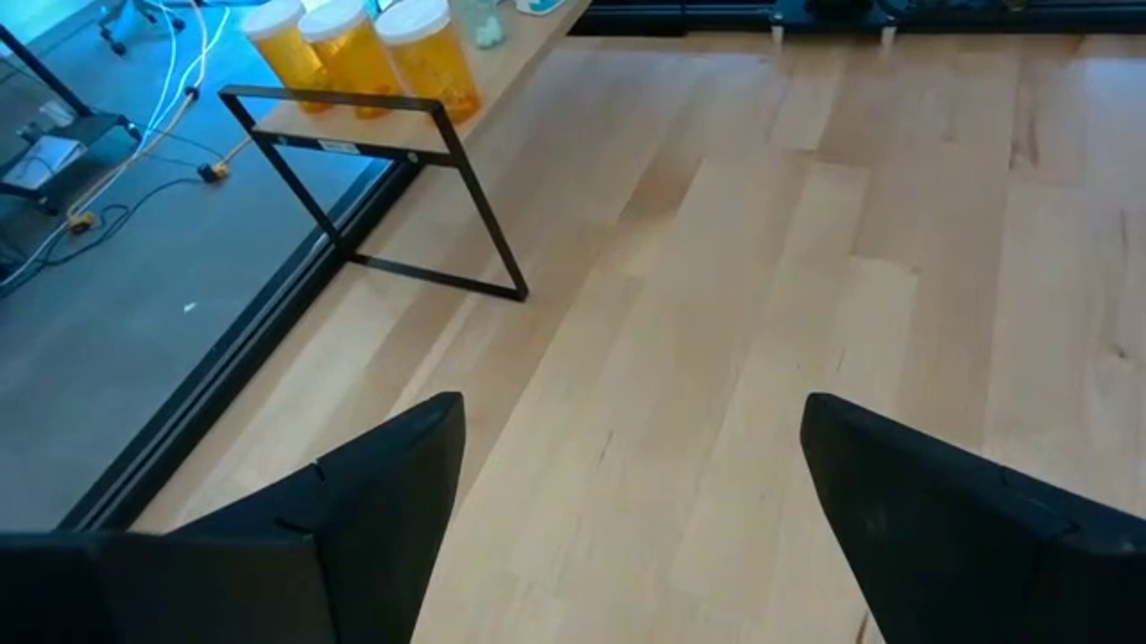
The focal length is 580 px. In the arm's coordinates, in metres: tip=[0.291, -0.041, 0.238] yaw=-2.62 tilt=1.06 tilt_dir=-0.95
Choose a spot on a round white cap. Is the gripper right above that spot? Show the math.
Round white cap: pixel (273, 25)
Where the gripper would land: below the picture
Offset right in the picture ≈ -0.223 m
Offset up in the picture ≈ 0.342 m
Picture right, in the arm's axes = (cos(yaw), sin(yaw)) = (cos(-2.62), sin(-2.62)) = (-0.867, -0.498)
Picture up, in the arm's axes = (-sin(yaw), cos(yaw)) = (0.498, -0.867)
Move = offset right · picture right + offset up · picture up = -0.223 · (-0.867, -0.498) + 0.342 · (0.498, -0.867) = (0.364, -0.185) m
New position = tip + move = (0.291, -0.041) + (0.364, -0.185) = (0.655, -0.226) m
Length of the move = √(0.364² + (-0.185)²) = 0.408 m
Lined up (within 0.02 m)? 0.408 ≥ 0.02, so no
